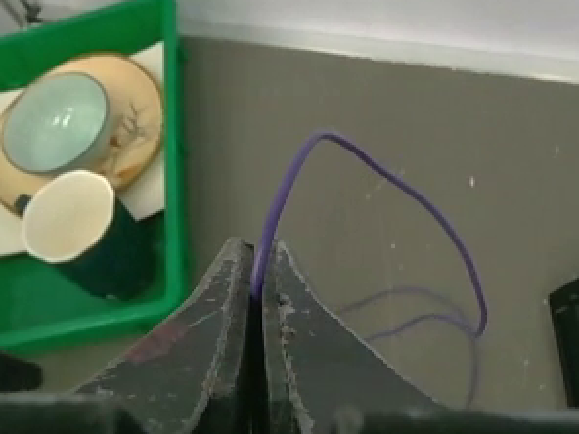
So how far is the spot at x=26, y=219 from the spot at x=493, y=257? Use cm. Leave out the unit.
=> 38.5
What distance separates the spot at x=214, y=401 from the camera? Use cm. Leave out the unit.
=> 7.6
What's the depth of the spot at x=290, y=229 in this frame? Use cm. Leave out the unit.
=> 69.6
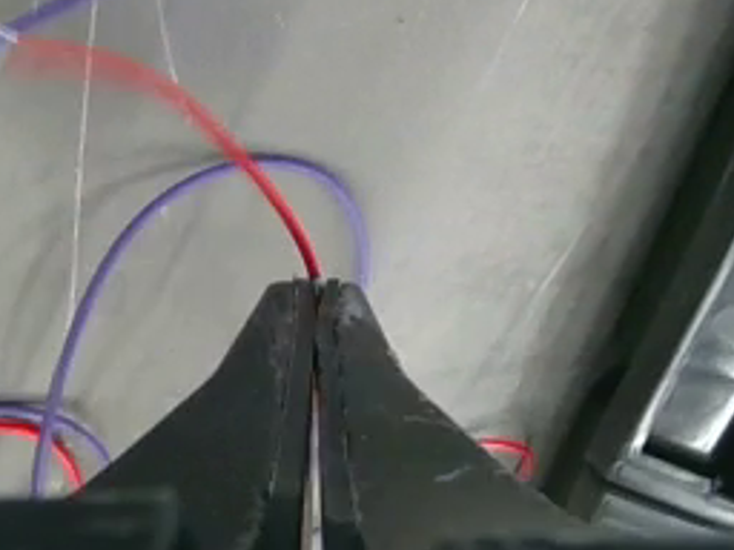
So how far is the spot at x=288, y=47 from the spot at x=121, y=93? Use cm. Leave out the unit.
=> 2.8
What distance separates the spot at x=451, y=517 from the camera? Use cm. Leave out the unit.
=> 3.5
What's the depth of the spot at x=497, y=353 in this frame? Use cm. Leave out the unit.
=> 28.4
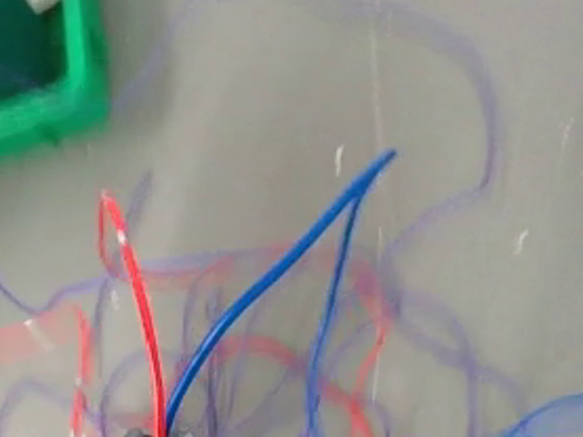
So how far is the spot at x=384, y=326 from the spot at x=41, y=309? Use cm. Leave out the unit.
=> 22.2
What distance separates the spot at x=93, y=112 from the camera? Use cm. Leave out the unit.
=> 53.5
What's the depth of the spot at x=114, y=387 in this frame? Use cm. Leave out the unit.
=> 48.7
